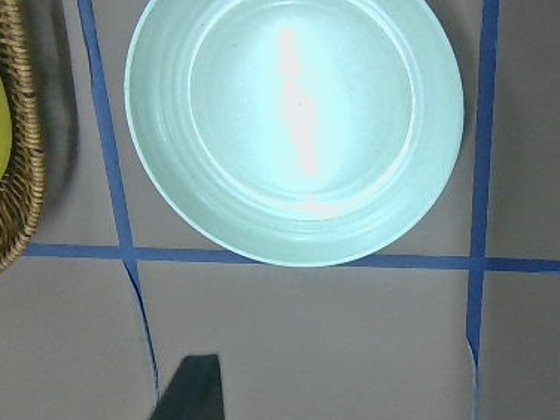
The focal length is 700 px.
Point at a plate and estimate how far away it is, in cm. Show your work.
Position in the image: (297, 97)
Edges: (125, 99), (462, 99)
Size in pixels = 462 - 125 = 337 px
Real size: about 19.5 cm
Distance = focal length * real size / size in pixels = 700 * 19.5 / 337 = 40.5 cm
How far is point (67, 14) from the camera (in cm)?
41.5
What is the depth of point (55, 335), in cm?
51.1
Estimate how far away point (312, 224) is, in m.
0.440
